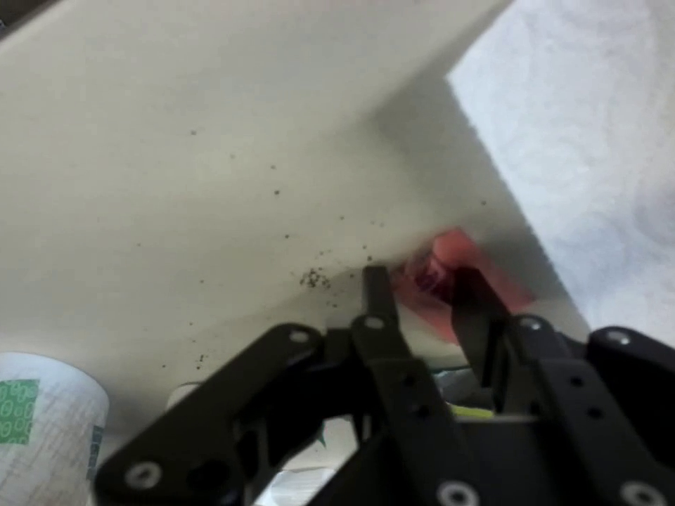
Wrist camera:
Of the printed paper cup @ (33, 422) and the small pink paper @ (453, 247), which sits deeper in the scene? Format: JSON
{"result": "printed paper cup"}
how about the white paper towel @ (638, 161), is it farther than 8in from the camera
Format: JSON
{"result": false}
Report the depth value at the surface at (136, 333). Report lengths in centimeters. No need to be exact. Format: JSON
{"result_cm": 20}
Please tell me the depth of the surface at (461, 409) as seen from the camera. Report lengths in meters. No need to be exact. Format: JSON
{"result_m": 0.21}
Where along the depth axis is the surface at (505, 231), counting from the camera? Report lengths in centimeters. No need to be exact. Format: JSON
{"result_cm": 16}
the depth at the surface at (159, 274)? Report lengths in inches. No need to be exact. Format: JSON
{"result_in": 7}
